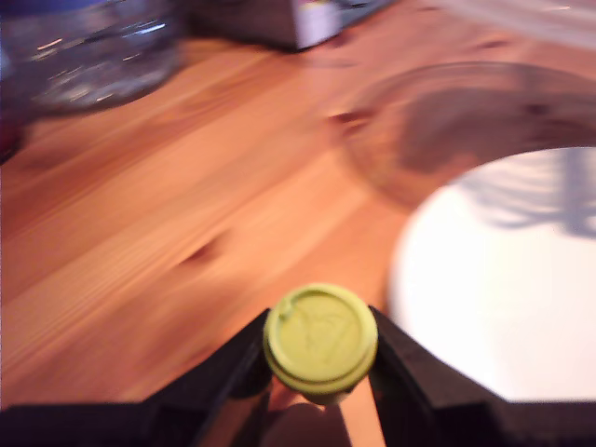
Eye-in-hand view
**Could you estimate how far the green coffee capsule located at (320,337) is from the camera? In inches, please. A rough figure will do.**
4 inches

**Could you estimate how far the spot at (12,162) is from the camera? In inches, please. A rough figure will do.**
12 inches

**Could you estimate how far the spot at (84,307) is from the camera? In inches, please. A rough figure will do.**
8 inches

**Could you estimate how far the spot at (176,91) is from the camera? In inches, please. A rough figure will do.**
14 inches

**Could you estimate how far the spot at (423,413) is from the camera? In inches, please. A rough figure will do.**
3 inches

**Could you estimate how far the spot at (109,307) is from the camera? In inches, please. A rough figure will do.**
8 inches

